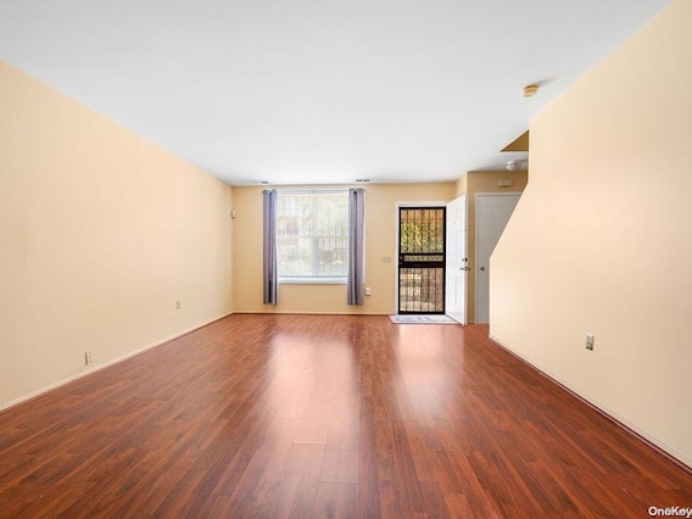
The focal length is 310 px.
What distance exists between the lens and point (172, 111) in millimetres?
2885

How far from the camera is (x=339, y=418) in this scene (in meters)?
2.08

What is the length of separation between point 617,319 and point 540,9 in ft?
6.36

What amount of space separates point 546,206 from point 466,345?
6.05 ft

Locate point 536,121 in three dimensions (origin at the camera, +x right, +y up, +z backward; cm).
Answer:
(184, 134, -308)

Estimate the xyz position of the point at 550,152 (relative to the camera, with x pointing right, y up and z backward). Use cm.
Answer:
(184, 96, -287)

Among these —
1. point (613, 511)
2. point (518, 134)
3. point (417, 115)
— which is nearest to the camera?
point (613, 511)

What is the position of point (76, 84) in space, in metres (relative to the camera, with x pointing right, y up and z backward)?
(-2.13, 1.38, -2.41)

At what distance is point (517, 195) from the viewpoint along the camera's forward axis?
198 inches

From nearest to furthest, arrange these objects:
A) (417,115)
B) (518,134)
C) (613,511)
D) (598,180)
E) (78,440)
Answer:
(613,511)
(78,440)
(598,180)
(417,115)
(518,134)

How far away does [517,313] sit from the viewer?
11.3 feet

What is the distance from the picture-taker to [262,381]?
2.68 m

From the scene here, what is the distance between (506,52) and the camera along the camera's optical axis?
2129 millimetres

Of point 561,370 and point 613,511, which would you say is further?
point 561,370

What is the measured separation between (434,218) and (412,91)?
3.56 m

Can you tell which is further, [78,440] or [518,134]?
[518,134]

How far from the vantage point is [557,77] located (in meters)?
2.44

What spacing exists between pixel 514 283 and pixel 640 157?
177 centimetres

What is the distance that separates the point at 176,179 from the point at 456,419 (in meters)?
4.24

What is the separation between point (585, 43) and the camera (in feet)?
6.74

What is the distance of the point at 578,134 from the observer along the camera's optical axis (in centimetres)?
249

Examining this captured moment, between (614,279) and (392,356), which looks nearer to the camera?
(614,279)

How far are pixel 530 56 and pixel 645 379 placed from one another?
217 centimetres
